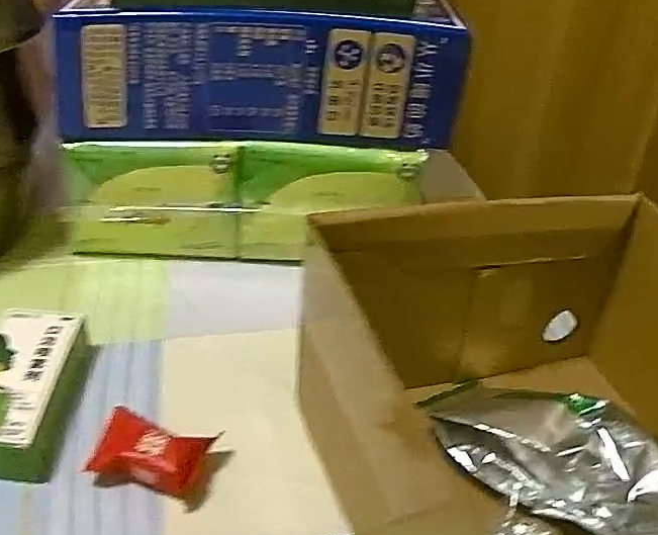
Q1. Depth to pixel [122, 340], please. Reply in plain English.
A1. The distance between the lens and pixel [122, 340] is 0.480 metres.

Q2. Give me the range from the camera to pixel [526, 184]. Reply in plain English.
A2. The estimated depth of pixel [526, 184] from the camera is 0.825 metres.

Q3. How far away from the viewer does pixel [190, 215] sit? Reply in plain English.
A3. The camera depth at pixel [190, 215] is 0.534 metres.

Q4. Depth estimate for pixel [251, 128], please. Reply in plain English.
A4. The z-distance from the camera to pixel [251, 128] is 0.510 metres.

